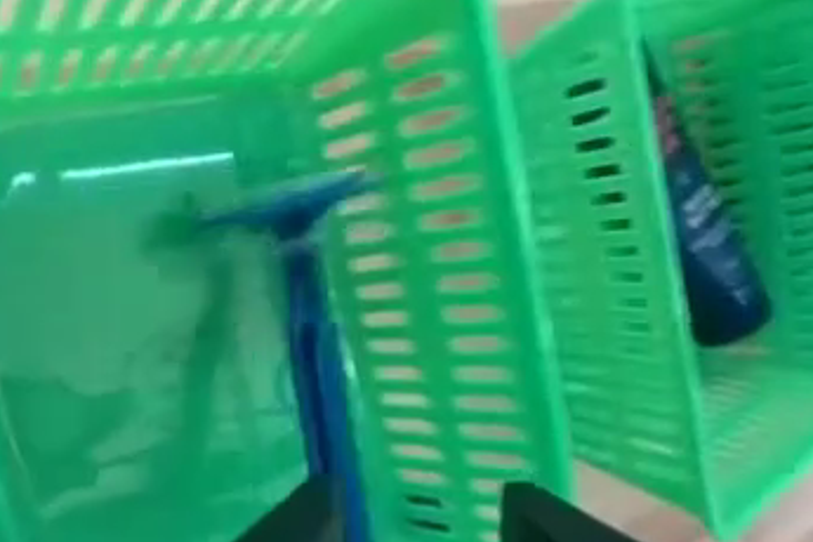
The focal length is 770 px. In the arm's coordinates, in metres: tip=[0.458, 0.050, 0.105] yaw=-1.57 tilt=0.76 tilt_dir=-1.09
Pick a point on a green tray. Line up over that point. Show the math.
Green tray: at (441, 300)
Where the gripper would land: (173, 457)
Offset right in the image ≈ 0.049 m
Offset up in the image ≈ 0.035 m
Image right, in the arm's axes = (cos(yaw), sin(yaw)) = (cos(-1.57), sin(-1.57)) = (0.001, -1.000)
Image up, in the arm's axes = (-sin(yaw), cos(yaw)) = (1.000, 0.001)
Move = offset right · image right + offset up · image up = 0.049 · (0.001, -1.000) + 0.035 · (1.000, 0.001) = (0.035, -0.049) m
Target = tip + move = (0.458, 0.050) + (0.035, -0.049) = (0.493, 0.001) m
Length of the move = √(0.035² + (-0.049)²) = 0.060 m
Lined up before moving (within 0.02 m)? 0.060 ≥ 0.02, so no
